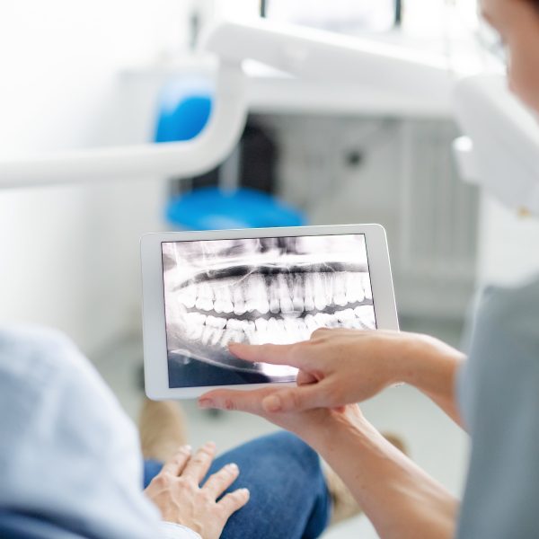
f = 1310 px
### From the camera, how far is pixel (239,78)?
1.41 meters

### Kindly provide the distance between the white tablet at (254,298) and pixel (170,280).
0.08 meters

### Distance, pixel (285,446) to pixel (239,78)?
0.40 meters

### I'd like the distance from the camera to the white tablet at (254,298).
1.27 meters

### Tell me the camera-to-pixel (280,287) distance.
1.27 meters

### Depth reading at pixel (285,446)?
1.42 meters

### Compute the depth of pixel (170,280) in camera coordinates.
1.27 meters

